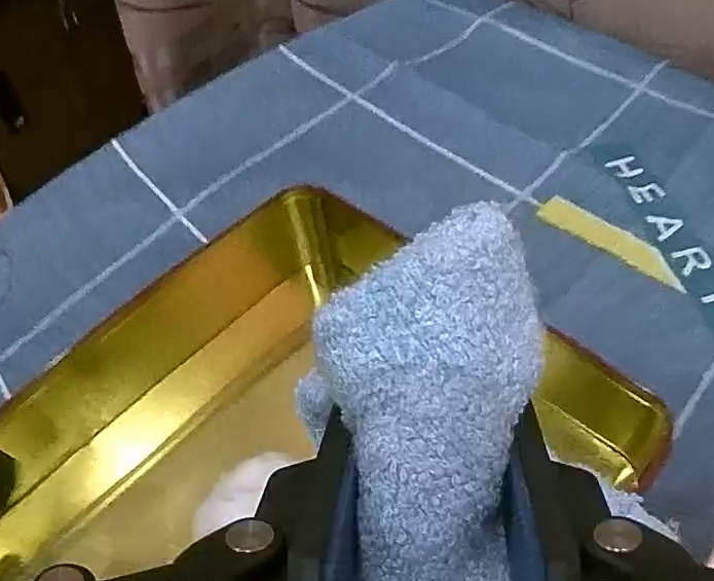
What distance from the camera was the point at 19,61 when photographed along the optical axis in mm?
687

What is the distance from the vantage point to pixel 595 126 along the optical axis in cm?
32.8

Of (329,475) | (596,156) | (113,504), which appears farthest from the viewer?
(596,156)

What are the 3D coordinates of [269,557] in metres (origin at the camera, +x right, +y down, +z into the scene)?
(-0.012, 0.035, 0.078)

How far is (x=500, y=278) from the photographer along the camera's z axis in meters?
0.112

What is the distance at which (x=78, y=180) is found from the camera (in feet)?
1.098

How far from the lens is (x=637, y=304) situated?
254 mm

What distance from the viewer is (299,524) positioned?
0.278ft

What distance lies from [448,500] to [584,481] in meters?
0.022

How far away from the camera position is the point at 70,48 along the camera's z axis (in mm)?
724

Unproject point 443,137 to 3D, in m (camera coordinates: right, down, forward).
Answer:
(0.046, -0.084, 0.337)

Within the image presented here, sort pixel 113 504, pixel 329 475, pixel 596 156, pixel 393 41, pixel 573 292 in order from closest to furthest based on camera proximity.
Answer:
pixel 329 475, pixel 113 504, pixel 573 292, pixel 596 156, pixel 393 41

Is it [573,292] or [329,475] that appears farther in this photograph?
[573,292]

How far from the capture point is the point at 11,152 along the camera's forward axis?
2.510 feet

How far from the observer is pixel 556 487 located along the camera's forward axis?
8.9 cm

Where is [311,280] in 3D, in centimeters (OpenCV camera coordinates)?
(-2.0, -0.4, 27.9)

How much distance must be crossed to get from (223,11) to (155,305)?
0.510 m

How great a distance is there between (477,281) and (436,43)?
0.325 meters

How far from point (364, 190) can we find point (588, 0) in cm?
21.4

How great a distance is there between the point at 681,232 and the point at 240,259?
20.4 centimetres

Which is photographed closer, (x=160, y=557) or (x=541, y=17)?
(x=160, y=557)

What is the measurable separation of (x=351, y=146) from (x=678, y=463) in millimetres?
229

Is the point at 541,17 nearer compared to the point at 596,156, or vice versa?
the point at 596,156
